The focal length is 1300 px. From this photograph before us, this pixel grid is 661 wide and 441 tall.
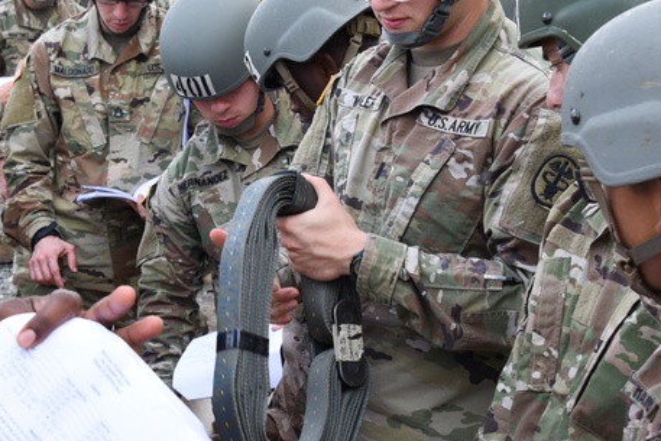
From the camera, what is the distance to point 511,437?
2264 millimetres

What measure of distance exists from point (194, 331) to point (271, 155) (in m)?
0.77

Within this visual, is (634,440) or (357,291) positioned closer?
(634,440)

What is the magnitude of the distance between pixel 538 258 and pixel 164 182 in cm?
179

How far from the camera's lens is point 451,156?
2.64m

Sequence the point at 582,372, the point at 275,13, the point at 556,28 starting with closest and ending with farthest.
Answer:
the point at 582,372
the point at 556,28
the point at 275,13

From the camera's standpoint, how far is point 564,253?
218 centimetres

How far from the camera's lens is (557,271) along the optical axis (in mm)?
2173

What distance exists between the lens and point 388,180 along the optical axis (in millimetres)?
2741

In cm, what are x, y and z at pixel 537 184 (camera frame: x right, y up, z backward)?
(39, 7, -249)

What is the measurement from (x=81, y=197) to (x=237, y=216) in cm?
223

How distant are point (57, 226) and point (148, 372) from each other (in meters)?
3.42

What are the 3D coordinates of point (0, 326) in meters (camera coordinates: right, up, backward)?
(-0.43, -0.14, -1.66)

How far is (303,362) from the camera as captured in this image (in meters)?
2.96

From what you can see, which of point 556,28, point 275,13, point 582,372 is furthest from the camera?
point 275,13

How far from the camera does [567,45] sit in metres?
2.39

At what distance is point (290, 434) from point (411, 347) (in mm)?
459

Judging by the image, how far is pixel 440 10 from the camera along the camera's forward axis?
2.74 m

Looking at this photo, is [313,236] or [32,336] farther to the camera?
[313,236]

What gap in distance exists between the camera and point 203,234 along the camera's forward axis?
3967 millimetres

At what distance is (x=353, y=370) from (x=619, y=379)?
0.77m

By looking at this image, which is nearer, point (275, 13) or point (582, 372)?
point (582, 372)

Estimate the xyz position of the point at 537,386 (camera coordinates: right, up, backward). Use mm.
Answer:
(345, -280, -2198)
